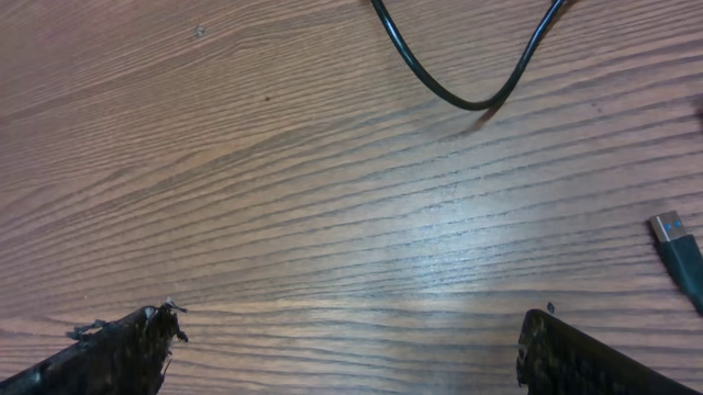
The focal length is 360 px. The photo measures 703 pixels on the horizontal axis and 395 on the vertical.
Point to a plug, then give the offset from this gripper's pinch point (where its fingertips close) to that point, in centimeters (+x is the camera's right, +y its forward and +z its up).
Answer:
(670, 229), offset (15.5, 7.4, 1.8)

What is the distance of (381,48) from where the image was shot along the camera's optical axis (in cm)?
25.2

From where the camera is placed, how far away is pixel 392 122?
0.779 feet

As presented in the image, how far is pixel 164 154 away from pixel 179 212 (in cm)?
5.6

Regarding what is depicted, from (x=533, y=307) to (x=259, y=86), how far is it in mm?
241

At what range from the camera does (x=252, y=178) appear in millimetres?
264

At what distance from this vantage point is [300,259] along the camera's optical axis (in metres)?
0.238

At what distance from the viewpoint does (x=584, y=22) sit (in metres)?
0.212

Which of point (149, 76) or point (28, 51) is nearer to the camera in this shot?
point (149, 76)

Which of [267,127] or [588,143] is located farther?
[267,127]

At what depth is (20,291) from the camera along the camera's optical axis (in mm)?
317

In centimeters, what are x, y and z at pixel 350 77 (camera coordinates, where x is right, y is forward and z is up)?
(0.2, 25.5, 8.5)

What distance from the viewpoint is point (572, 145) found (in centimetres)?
20.0

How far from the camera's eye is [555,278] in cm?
18.9

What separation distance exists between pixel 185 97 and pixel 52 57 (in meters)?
0.203

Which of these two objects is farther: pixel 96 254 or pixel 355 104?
pixel 96 254

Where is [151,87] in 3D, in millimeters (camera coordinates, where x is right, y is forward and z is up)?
(-178, 319, 98)

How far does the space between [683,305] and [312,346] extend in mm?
196
